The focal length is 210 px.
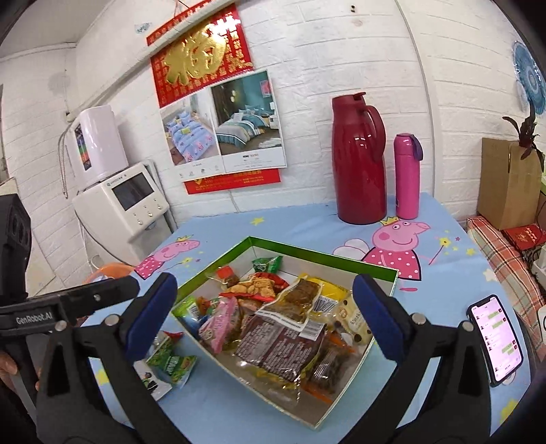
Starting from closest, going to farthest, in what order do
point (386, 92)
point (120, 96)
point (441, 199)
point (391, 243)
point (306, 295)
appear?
point (306, 295) < point (391, 243) < point (386, 92) < point (441, 199) < point (120, 96)

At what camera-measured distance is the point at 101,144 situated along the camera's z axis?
1.816 feet

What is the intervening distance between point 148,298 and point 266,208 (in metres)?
0.611

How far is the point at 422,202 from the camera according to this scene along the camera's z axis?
1.496 feet

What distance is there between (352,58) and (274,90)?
0.237 m

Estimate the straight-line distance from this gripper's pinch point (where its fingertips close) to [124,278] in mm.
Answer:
106

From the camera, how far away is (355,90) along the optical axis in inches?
17.40

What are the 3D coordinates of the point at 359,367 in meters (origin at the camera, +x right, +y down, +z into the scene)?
(0.085, 0.135, 0.135)

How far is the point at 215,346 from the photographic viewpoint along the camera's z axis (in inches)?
8.21

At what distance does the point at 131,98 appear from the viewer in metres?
0.626

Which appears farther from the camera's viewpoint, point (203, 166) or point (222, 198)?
point (222, 198)

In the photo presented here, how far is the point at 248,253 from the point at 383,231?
11.68 inches

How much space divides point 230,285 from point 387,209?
0.415 metres

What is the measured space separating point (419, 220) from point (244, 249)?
1.344 ft

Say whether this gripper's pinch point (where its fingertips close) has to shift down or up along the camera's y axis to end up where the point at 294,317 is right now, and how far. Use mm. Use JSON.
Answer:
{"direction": "down", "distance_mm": 77}

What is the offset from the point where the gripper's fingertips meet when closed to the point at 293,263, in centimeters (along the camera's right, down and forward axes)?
(5.1, 4.8, 22.5)

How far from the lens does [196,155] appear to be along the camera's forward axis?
644 mm

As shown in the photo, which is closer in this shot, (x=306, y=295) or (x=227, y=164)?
(x=306, y=295)

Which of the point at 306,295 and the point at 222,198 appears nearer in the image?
the point at 306,295

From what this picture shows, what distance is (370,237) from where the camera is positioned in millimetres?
408

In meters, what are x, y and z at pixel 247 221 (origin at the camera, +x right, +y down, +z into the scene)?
(-0.050, 0.019, 0.639)

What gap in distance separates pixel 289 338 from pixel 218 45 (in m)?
0.703

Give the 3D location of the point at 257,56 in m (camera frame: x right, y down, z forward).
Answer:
(-0.018, -0.443, 0.466)

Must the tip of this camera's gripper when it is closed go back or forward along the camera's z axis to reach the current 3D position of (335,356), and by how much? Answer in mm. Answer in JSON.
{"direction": "forward", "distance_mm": 45}

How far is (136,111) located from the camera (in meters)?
0.647

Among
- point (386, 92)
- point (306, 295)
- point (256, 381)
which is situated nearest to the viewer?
point (256, 381)

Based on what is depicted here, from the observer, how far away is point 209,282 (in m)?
0.345
